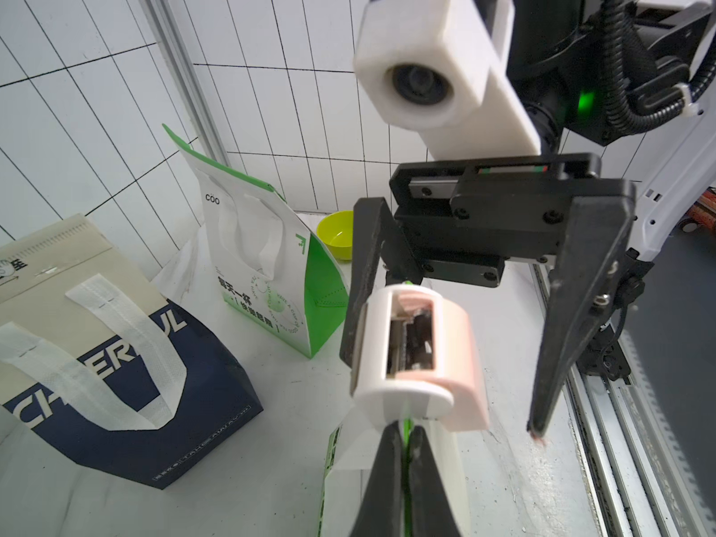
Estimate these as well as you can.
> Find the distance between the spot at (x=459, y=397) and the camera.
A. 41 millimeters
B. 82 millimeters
B.
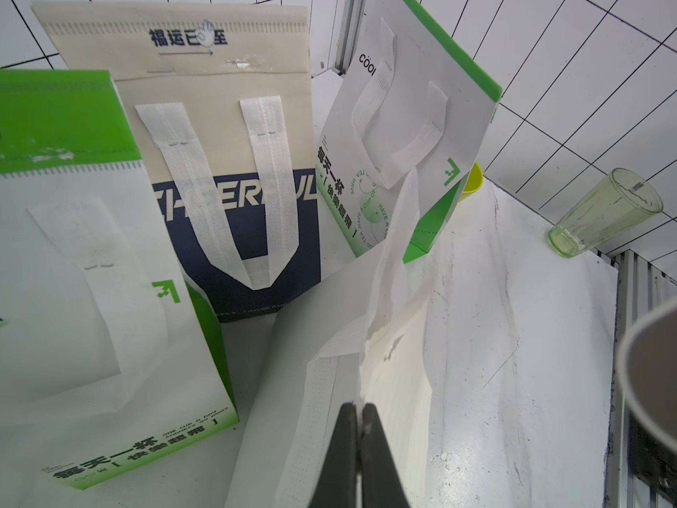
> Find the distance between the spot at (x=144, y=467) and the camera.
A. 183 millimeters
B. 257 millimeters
B.
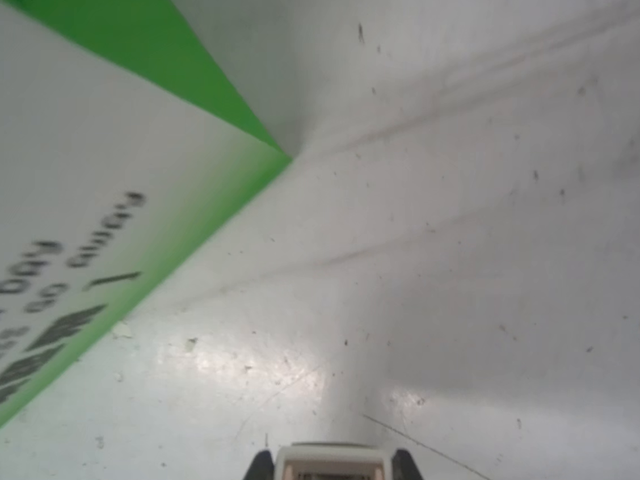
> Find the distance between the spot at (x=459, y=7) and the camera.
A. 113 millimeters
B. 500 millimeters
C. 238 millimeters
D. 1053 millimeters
A.
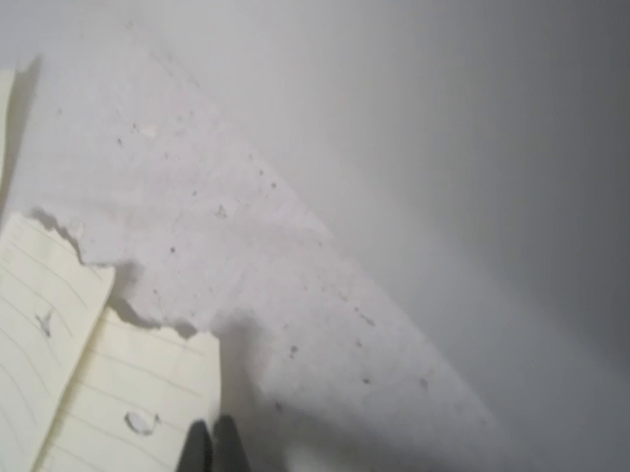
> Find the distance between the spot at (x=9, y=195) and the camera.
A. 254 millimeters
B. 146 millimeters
B.
